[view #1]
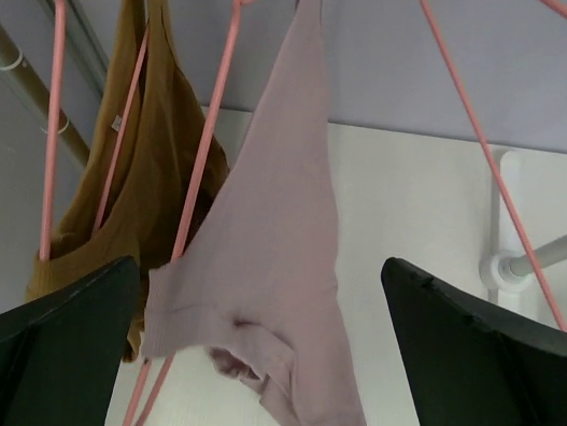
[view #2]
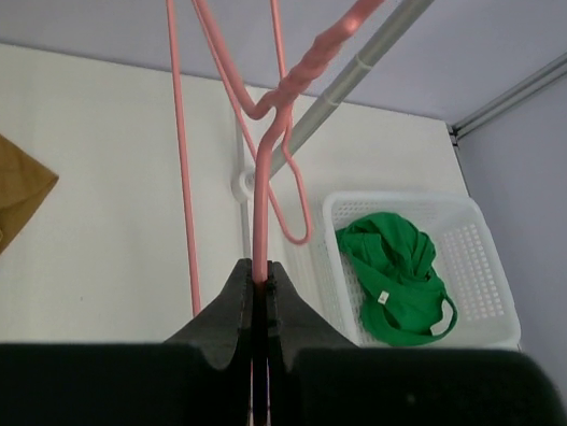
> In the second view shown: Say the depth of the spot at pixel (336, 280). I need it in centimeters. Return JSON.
{"estimate_cm": 56.1}
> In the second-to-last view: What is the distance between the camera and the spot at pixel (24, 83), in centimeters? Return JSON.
{"estimate_cm": 27.6}
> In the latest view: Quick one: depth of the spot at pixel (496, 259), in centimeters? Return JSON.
{"estimate_cm": 73.2}
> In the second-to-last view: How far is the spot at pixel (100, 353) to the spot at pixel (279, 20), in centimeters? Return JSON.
{"estimate_cm": 44.3}
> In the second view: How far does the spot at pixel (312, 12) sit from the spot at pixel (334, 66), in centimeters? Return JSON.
{"estimate_cm": 14.1}
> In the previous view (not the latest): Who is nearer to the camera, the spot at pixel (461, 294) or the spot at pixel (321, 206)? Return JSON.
{"estimate": "spot at pixel (461, 294)"}
